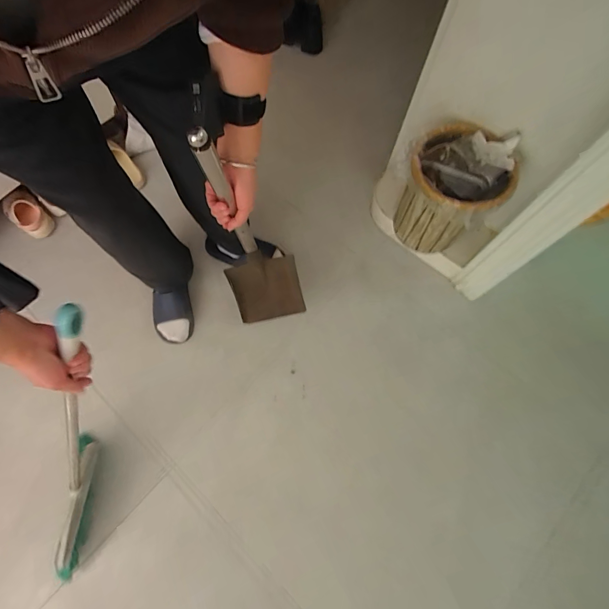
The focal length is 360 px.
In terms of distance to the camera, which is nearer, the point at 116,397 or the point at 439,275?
the point at 116,397

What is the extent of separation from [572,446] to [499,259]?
52.7 centimetres

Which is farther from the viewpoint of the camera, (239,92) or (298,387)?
(298,387)

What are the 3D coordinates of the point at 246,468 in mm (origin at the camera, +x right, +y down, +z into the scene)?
(-154, 425, 929)

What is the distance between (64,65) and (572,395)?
1268mm

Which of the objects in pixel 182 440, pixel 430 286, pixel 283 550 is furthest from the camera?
pixel 430 286

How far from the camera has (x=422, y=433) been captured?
1.003 metres

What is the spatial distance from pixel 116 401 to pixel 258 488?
44.1 centimetres

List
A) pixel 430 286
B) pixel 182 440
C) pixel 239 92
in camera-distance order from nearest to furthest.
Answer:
pixel 239 92, pixel 182 440, pixel 430 286

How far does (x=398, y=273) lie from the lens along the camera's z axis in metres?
1.116

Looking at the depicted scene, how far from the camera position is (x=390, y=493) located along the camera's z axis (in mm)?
922

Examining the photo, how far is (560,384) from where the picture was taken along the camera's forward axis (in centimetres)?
104.8

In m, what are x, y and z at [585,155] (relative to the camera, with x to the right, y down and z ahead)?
(0.497, -0.266, 0.674)

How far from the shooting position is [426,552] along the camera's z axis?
870 mm

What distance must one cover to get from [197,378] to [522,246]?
0.899 m

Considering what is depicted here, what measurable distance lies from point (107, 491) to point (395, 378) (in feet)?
2.677

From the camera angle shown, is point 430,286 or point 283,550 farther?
point 430,286

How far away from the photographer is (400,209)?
96.3cm

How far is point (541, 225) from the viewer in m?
0.807

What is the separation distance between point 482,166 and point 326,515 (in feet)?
2.922

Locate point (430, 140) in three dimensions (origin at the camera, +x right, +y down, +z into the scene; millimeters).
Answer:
(293, -389, 861)

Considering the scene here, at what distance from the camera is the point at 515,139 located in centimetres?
80.1

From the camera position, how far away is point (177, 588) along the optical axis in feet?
2.627
